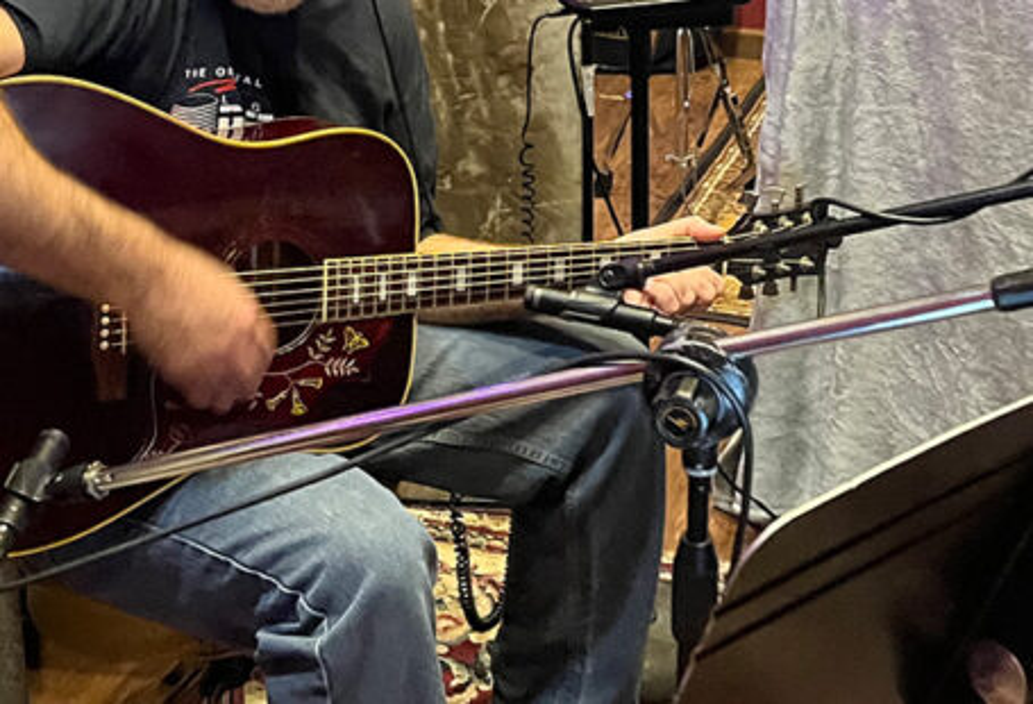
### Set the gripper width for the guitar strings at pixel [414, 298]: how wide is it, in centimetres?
About 5.6 cm.

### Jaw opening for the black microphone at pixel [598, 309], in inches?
About 1.1 in.

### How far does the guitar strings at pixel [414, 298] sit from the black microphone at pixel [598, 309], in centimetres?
About 43.3 cm.

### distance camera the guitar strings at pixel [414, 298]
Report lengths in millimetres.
About 2172 mm.

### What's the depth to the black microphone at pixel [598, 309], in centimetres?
About 177.6 cm.

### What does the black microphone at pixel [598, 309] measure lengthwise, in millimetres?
About 131 mm.

